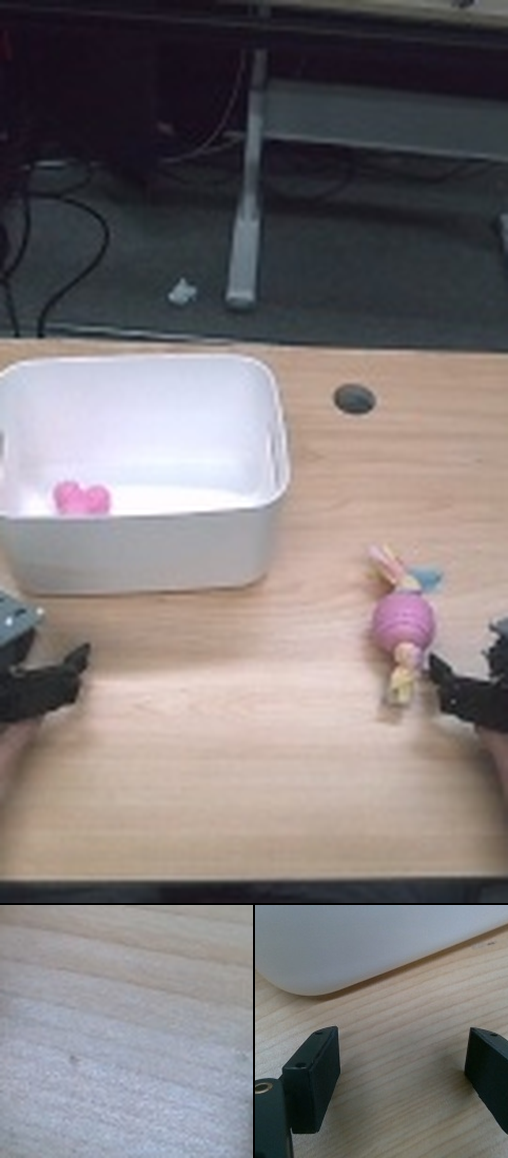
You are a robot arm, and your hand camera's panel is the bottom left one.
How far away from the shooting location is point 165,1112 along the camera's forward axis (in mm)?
107

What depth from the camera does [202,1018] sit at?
0.385ft

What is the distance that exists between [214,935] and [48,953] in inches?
1.45

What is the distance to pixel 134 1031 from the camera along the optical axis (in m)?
0.11

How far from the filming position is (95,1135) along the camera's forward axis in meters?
0.10

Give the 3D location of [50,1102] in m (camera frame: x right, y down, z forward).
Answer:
(-0.014, 0.013, 0.105)

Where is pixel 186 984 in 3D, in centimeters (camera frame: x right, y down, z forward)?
(1.2, -1.0, 12.1)

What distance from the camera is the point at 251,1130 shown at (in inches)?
4.21

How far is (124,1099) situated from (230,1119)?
0.02m

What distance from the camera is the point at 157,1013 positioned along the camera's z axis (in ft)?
0.38

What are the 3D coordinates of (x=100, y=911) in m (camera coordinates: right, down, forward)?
(-0.006, -0.027, 0.128)

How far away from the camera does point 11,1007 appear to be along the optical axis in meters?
0.11

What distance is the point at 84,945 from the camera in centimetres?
12.3

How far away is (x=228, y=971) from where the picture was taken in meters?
0.12
